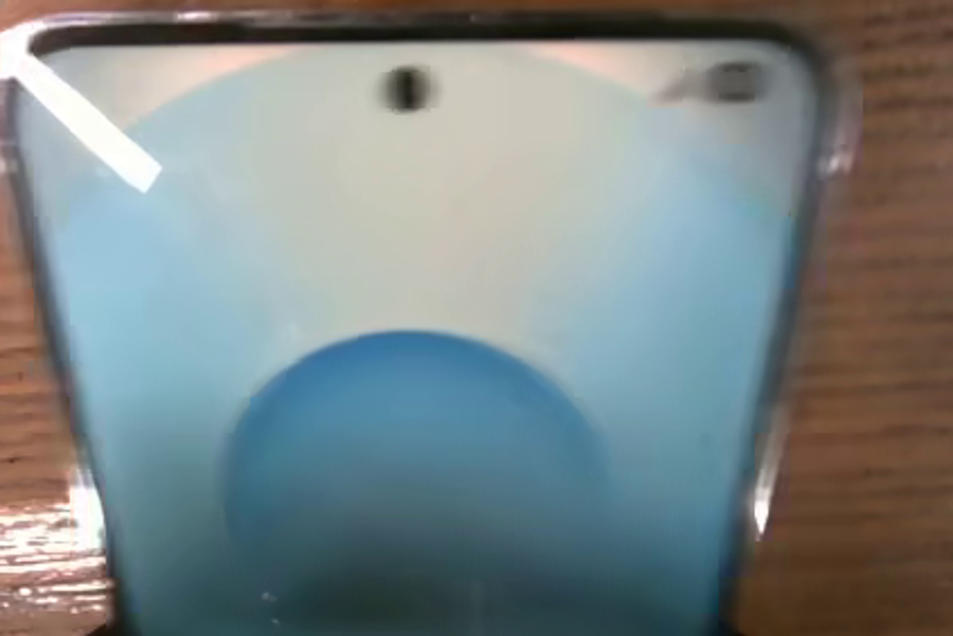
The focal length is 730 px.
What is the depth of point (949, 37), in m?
0.07
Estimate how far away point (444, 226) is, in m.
0.07
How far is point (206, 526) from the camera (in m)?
0.08
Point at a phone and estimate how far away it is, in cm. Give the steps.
Pixel: (420, 407)
Edge pixels: (70, 412), (776, 412)
Size in the image = 776 - 70 = 706 px
Real size ≈ 7.4 cm
Distance from the camera = focal length * real size / size in the image = 730 * 7.4 / 706 = 7.7 cm
